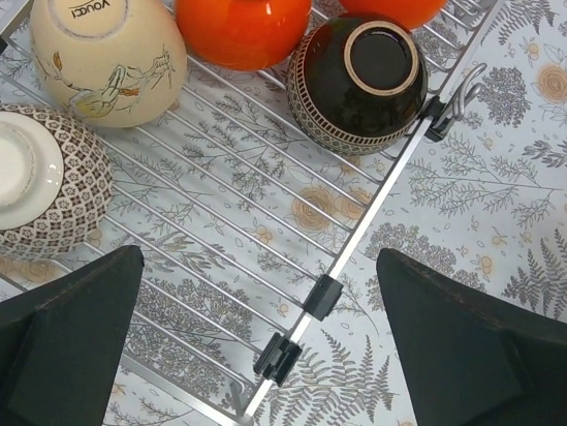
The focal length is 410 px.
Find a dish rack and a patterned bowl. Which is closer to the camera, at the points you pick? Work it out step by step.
Dish rack: at (237, 391), depth ≈ 34.8 cm
Patterned bowl: at (26, 178), depth ≈ 23.8 cm
Depths: 23.8 < 34.8
Closer: patterned bowl
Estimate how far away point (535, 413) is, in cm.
6.4
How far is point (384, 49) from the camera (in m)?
0.276
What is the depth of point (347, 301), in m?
0.367
